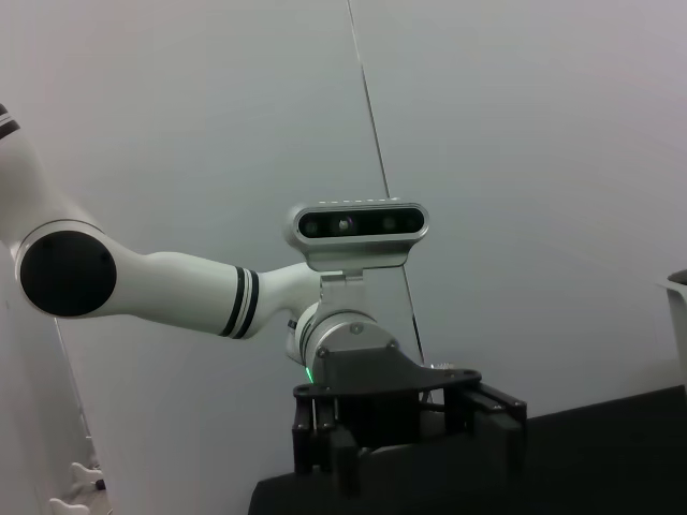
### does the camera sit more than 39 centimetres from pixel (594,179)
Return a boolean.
true

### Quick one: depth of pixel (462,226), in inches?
Around 30.1 inches.

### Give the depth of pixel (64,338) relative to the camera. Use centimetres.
76.7 centimetres from the camera.

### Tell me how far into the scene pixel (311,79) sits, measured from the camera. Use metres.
That's 0.730 metres.

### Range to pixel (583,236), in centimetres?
77.4 centimetres or so.

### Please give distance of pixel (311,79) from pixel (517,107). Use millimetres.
I'd say 238 millimetres.

